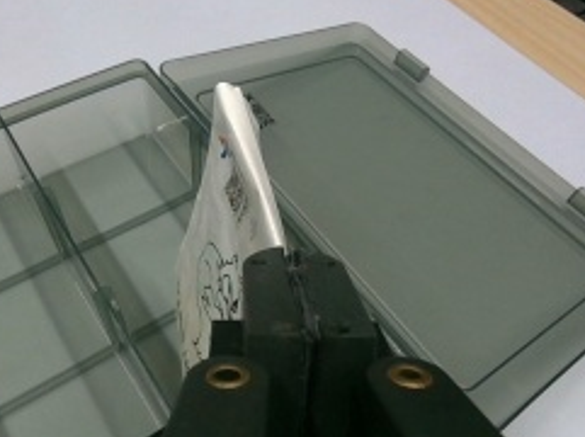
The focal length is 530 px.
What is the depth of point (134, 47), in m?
0.295
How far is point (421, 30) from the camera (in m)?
0.315
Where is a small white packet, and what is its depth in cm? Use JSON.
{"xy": [236, 229], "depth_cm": 11.8}
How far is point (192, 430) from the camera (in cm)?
6.0
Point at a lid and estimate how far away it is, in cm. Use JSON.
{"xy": [501, 268], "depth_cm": 22.0}
